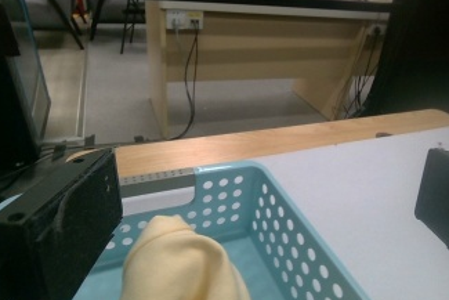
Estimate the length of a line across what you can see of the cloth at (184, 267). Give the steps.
True span ≈ 6.3 cm
Opposite edges: (123, 267), (235, 267)
Span in the image = 235 − 123 = 112 px
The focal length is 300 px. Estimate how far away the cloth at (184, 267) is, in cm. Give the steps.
Depth = focal length × true span / span in the image = 300 × 6.3 / 112 = 16.9 cm
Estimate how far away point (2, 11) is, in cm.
101.3
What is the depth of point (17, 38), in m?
1.211
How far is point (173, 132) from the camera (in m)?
1.771
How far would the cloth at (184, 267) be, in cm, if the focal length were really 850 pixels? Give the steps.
Depth = focal length × true span / span in the image = 850 × 6.3 / 112 = 47.8 cm
